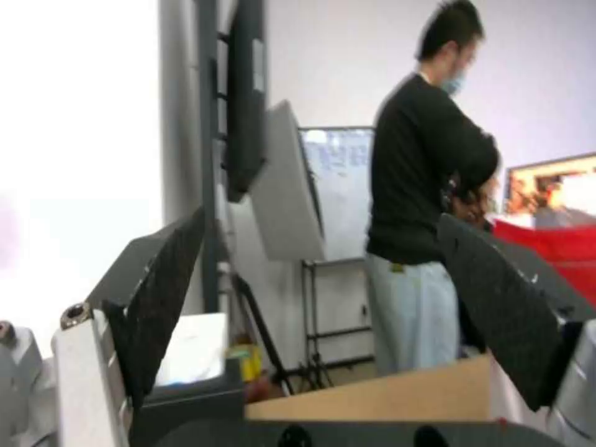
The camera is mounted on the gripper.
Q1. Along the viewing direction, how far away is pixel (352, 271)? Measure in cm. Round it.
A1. 282 centimeters

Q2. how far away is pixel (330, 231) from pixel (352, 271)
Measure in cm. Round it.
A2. 39 centimeters

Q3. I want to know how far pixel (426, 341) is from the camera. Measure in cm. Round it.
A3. 112 centimeters

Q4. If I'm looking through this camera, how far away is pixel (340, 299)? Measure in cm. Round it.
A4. 280 centimeters

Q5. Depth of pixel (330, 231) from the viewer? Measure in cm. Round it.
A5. 268 centimeters

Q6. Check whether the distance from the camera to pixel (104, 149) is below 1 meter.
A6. Yep

